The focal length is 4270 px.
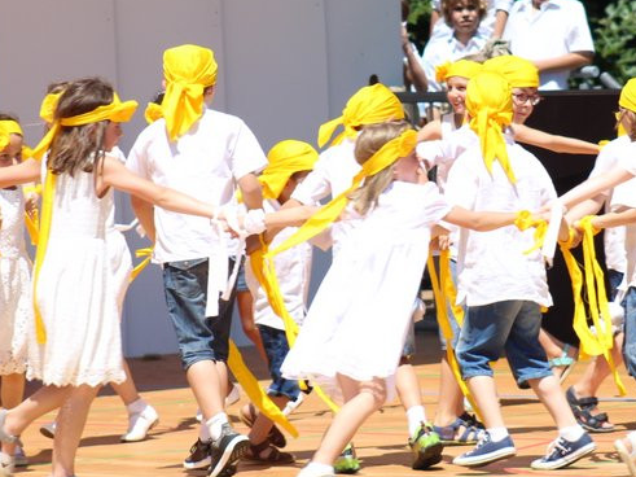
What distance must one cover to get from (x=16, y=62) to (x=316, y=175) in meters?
9.31

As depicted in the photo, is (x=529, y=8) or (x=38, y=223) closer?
(x=38, y=223)

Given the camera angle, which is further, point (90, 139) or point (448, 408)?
point (448, 408)

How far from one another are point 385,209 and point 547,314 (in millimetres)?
7393

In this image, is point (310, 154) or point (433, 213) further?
point (310, 154)

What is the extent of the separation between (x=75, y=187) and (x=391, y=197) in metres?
1.25

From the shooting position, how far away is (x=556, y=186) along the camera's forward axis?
25.2m

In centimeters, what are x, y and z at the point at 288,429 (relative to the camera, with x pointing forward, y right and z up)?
(1826, -13, -82)

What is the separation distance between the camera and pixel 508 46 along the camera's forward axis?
24.1m

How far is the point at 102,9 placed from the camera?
2799cm

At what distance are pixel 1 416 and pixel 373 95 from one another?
2.32 metres

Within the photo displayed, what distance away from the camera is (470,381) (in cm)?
1805

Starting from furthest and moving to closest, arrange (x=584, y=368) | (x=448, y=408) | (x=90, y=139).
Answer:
(x=584, y=368) > (x=448, y=408) > (x=90, y=139)

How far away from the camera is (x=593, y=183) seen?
17.7 metres

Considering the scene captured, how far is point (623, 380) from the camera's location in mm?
24224

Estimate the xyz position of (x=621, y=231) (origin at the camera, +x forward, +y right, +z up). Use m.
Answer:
(20.69, 1.47, 0.03)

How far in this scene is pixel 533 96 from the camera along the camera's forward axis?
19731 millimetres

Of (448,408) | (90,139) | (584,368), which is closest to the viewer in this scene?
(90,139)

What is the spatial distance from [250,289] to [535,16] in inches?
246

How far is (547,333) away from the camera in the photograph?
23566 mm

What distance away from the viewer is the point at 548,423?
21114mm

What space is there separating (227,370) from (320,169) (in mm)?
1944

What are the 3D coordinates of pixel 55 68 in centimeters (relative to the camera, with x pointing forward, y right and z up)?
(2772, -170, 110)
